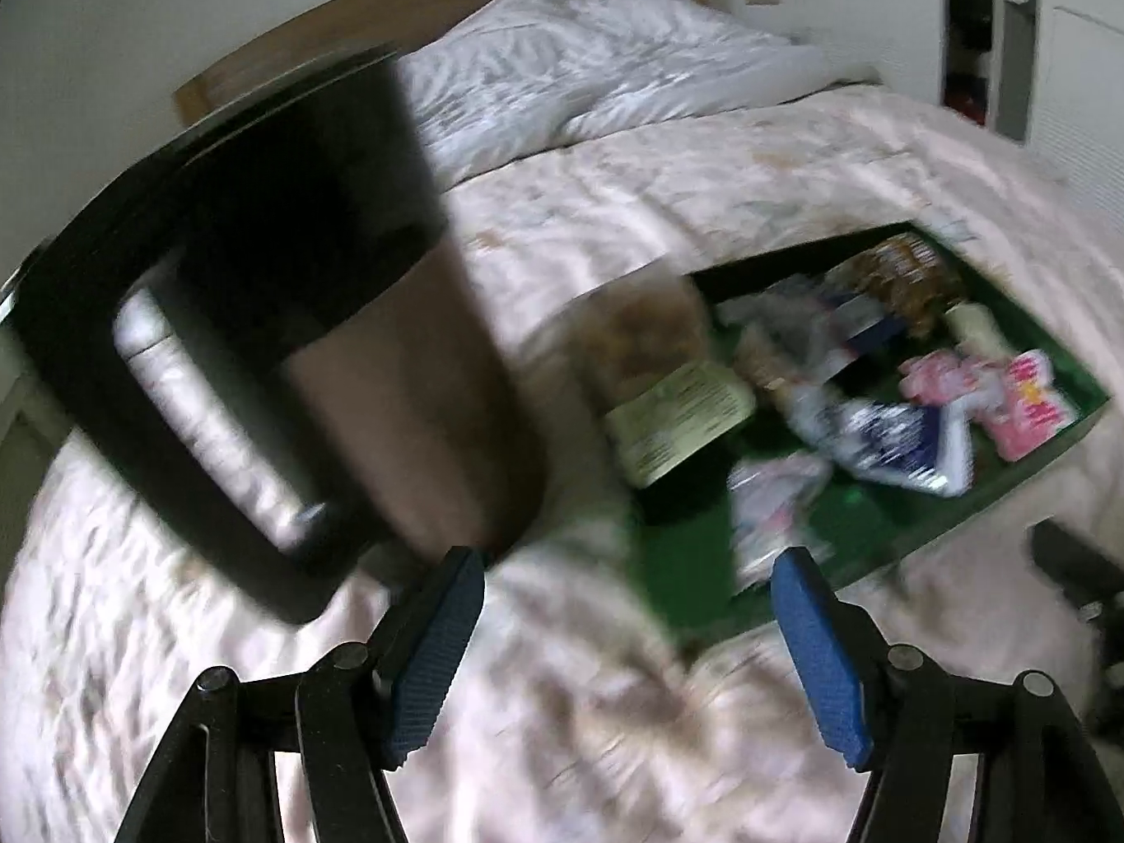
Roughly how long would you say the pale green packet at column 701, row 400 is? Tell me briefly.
Maybe 6.9 cm.
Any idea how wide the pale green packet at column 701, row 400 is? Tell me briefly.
Just about 3.8 cm.
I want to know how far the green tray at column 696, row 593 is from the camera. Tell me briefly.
Roughly 21.6 cm from the viewpoint.
